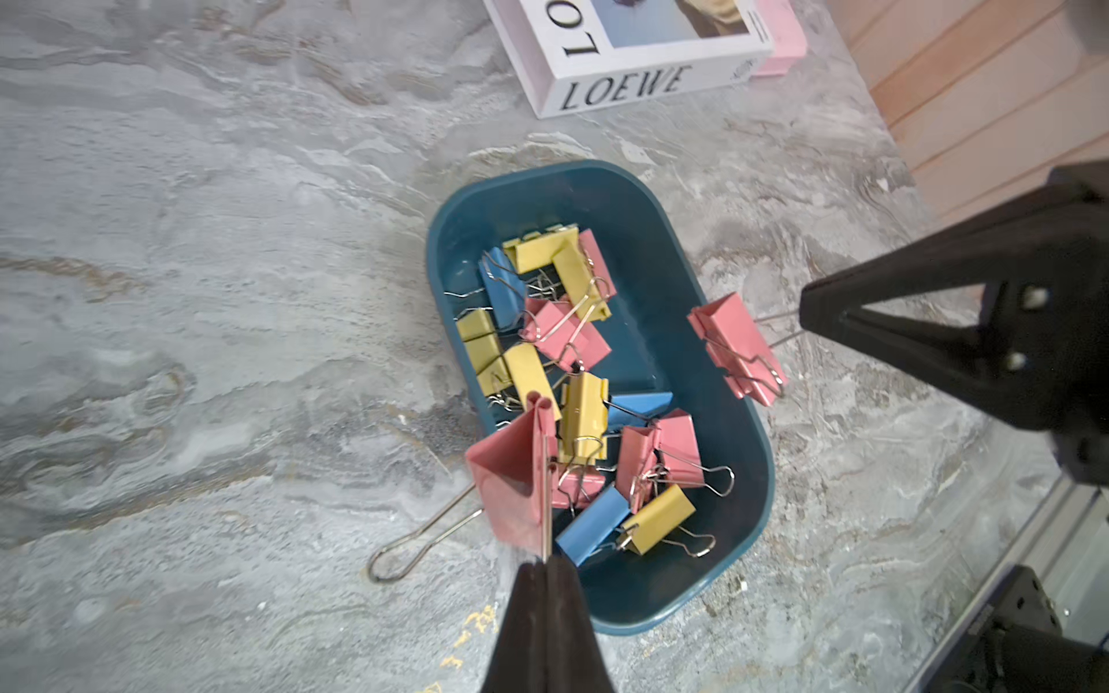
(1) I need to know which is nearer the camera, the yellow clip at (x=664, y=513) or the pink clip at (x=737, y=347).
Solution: The pink clip is nearer the lens.
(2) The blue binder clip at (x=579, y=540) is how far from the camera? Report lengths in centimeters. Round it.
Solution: It's roughly 24 cm from the lens.
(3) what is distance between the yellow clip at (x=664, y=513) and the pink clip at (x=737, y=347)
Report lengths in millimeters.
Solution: Around 115 mm.
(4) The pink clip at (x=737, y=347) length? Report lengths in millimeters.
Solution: Around 60 mm long.
